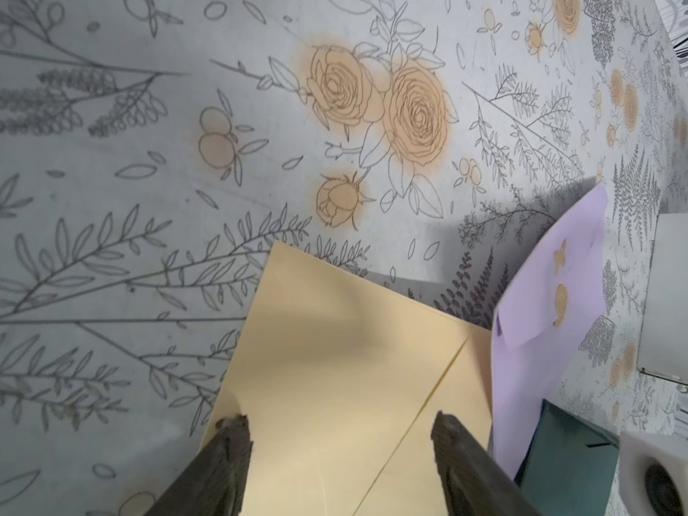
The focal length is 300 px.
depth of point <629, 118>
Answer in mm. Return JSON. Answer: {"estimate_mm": 289}
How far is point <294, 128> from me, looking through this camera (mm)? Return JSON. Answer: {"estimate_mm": 103}
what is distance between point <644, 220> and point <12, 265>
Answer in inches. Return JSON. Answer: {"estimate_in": 19.0}
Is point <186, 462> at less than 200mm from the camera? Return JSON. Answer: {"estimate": true}
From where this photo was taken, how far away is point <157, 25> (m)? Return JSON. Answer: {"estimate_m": 0.079}
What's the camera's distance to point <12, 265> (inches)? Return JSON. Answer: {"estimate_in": 2.6}
